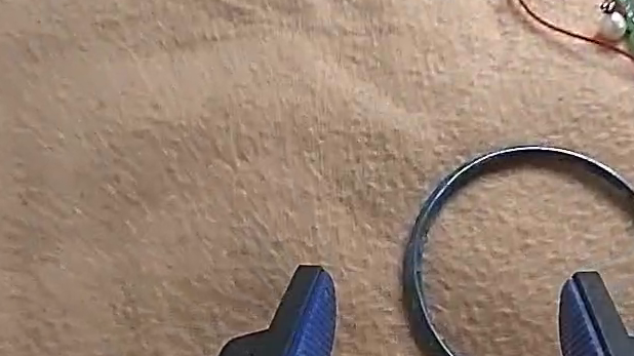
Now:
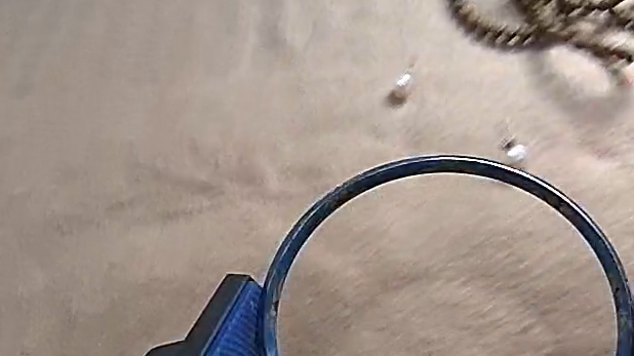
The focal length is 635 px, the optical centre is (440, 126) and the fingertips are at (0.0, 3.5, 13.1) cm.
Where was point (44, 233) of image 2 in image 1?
[9, 58]
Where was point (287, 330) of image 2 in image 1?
[347, 203]
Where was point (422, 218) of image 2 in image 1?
[509, 79]
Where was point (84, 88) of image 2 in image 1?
out of view
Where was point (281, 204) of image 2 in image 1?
[334, 40]
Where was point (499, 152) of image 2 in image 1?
[594, 17]
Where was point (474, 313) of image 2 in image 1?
[575, 201]
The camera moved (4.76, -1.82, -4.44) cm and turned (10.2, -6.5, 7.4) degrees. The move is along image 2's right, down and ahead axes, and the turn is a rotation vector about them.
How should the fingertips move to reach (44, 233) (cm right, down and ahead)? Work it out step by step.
Match in image 1: (9, 58)
Lens distortion: too large to triangulate
Depth ≈ 21.3 cm
Right of the camera ≈ -15.7 cm
Down from the camera ≈ 4.2 cm
Offset = (right, down, depth) - fingertips = (-15.7, 4.2, 21.3) - (0.0, 3.5, 13.1) = (-15.7, 0.7, 8.2) cm
If I closed now, would that point be between the fingertips? no
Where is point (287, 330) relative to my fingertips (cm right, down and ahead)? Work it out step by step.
Match in image 1: (347, 203)
Lens distortion: noticeable, but triangulation still works here
With the camera's turn undone = (347, 203) rotated by (-10.2, 6.5, -7.4) degrees = (436, 327)
Shift in x = 436 - 287 = 149 px
Pixels from centre = 436 - 440 = -4 px
Depth = (focal length · move right - pixels from centre · move ahead) / shift = (635 · 4.76 - (-4) · (-4.44)) / 149 = (3022.6 - 17.76) / 149 = 3004.84 / 149 = 20.2 cm
Right of the camera ≈ -5.1 cm
Down from the camera ≈ 6.9 cm
Offset = (right, down, depth) - fingertips = (-5.1, 6.9, 20.2) - (0.0, 3.5, 13.1) = (-5.1, 3.4, 7.1) cm
If I closed now, would that point be between the fingertips? no
